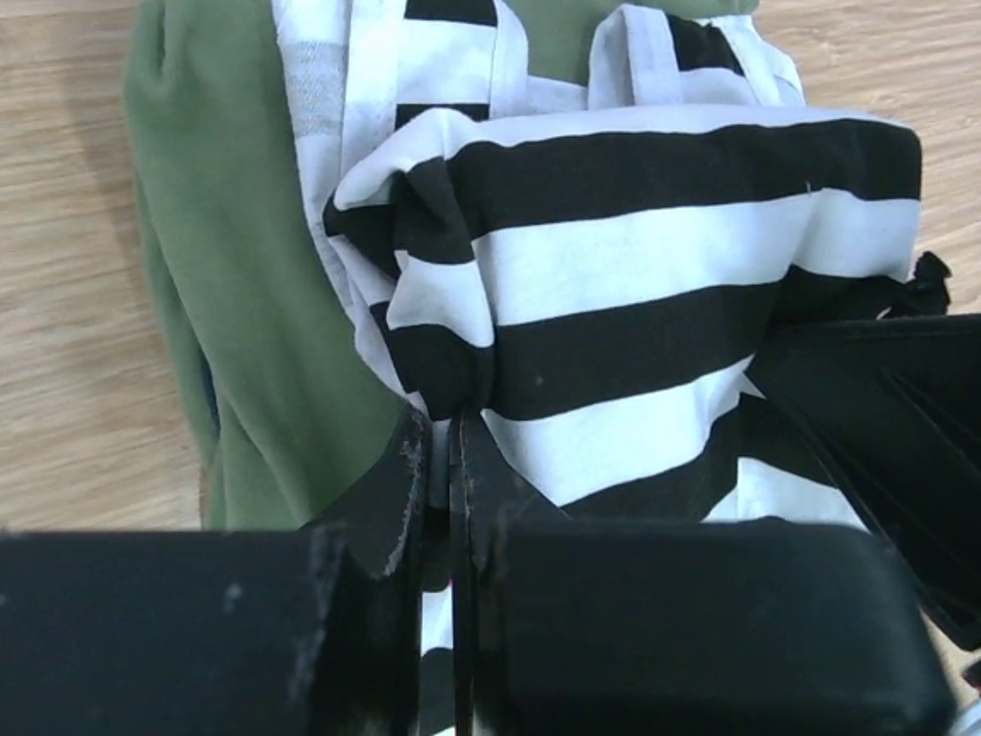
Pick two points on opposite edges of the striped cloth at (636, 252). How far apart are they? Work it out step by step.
Physical size ≈ 14.0 cm
Edge pixels: (302, 186), (889, 302)
Size in pixels = √((889 − 302)² + (302 − 186)²) = 598 px
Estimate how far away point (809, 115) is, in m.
0.159
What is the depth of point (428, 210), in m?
0.131
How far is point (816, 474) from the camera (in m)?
0.163
